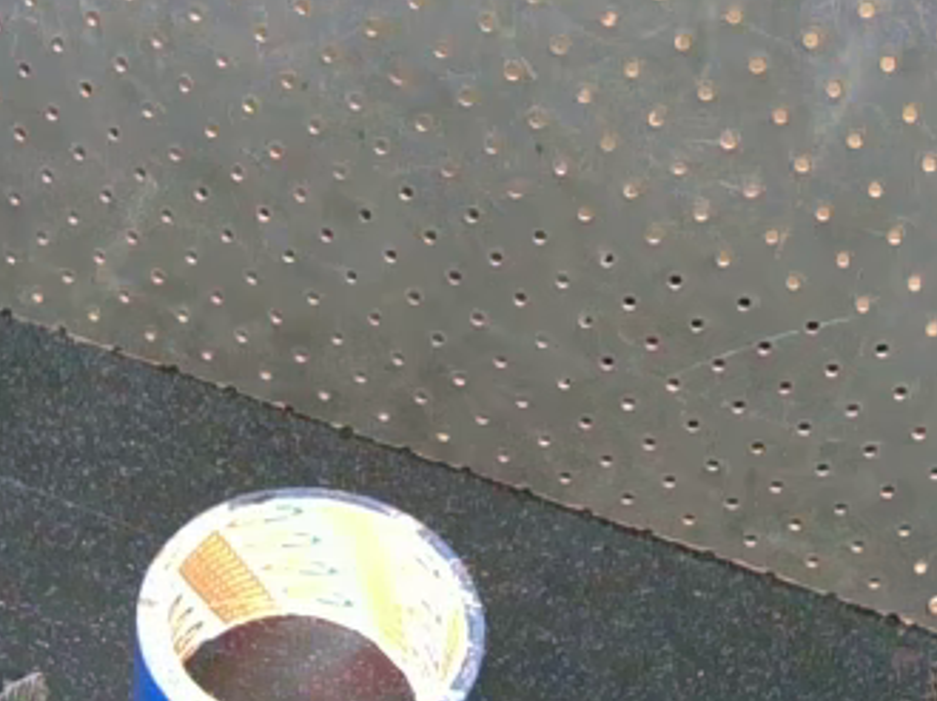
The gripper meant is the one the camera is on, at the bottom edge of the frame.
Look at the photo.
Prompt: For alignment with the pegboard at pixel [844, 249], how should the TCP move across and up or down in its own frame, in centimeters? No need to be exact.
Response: right: 12; down: 3

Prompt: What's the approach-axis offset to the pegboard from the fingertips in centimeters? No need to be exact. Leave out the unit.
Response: 23

